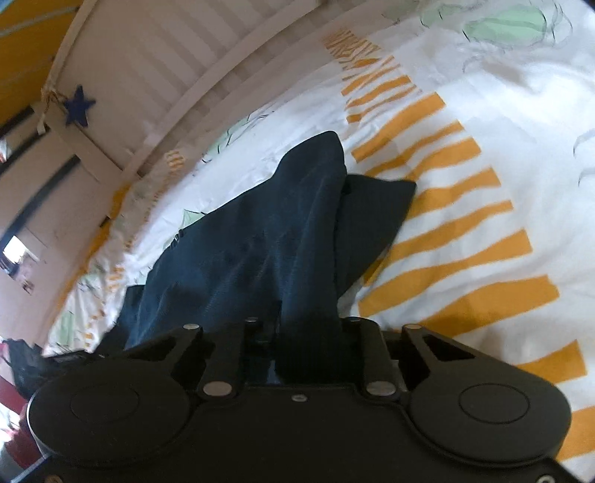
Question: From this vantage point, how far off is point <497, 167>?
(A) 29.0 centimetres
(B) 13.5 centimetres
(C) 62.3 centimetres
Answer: (B) 13.5 centimetres

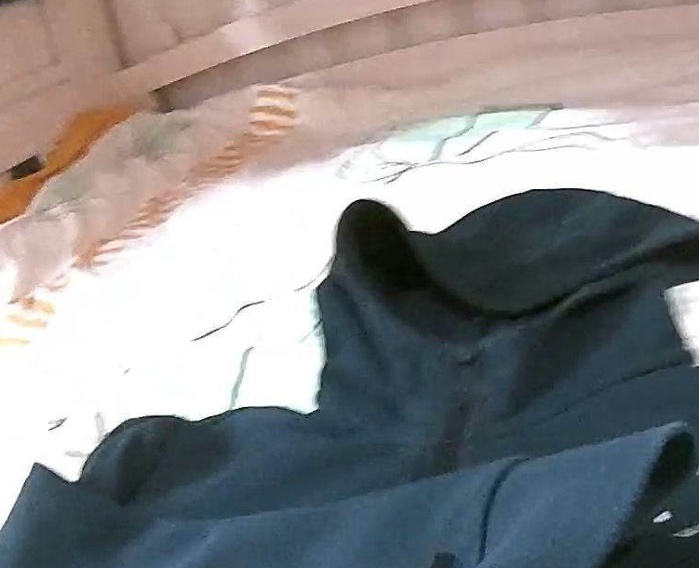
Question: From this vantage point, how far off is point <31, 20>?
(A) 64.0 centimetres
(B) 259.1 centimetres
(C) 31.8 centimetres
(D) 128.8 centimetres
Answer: (D) 128.8 centimetres

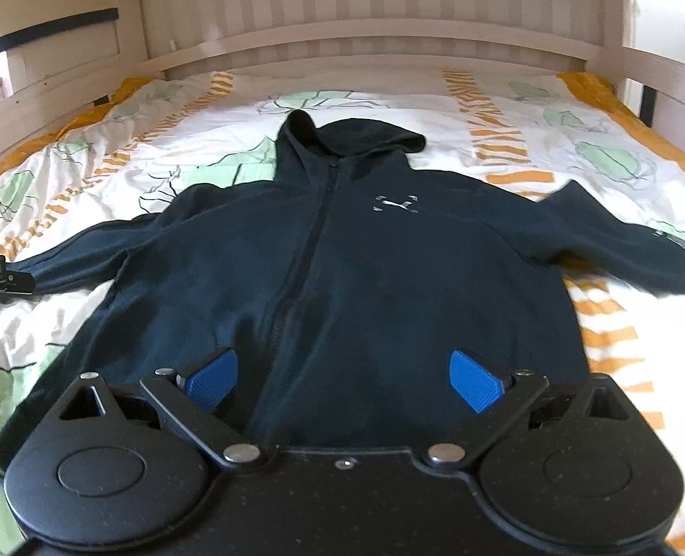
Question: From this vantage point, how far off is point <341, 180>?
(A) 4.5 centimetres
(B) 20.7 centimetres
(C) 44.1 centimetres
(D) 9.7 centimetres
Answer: (C) 44.1 centimetres

